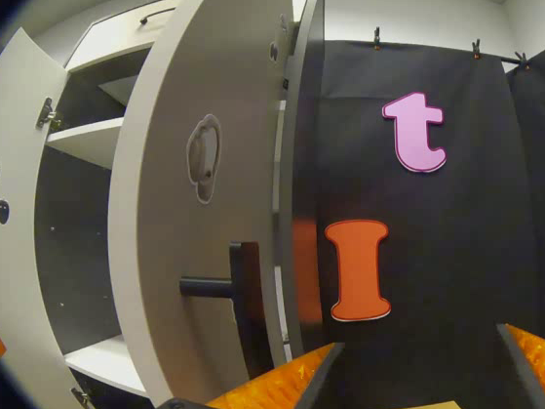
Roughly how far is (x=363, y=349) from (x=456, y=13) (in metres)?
2.005

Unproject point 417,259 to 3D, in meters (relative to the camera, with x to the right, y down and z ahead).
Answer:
(0.391, 0.175, 0.775)

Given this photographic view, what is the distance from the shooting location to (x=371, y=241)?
0.812 metres

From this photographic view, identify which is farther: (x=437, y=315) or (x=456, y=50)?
(x=456, y=50)

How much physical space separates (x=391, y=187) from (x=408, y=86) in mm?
395

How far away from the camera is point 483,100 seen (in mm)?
792

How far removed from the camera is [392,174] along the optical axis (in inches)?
32.77

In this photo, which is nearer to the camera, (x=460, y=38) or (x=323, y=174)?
(x=323, y=174)

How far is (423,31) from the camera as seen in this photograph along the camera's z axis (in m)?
1.301

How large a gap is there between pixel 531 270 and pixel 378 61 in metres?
0.931

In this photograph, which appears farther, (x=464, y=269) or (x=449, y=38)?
(x=449, y=38)

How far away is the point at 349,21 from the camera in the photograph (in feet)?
4.539

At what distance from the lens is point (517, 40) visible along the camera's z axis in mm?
1150

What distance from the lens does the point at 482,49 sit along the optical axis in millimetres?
851

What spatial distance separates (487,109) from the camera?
780 mm

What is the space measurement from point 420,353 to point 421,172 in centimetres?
61.2

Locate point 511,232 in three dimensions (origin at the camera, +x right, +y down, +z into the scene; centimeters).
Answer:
(67.6, 9.7, 69.9)

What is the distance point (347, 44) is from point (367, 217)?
2.275ft

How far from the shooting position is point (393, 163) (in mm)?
837

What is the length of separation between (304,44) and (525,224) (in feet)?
2.723

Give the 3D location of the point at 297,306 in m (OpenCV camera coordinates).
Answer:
(0.022, 0.129, 0.336)

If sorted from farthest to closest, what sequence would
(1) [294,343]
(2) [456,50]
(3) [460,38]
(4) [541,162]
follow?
1. (3) [460,38]
2. (2) [456,50]
3. (4) [541,162]
4. (1) [294,343]

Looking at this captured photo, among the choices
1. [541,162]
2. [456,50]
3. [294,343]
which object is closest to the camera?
[294,343]
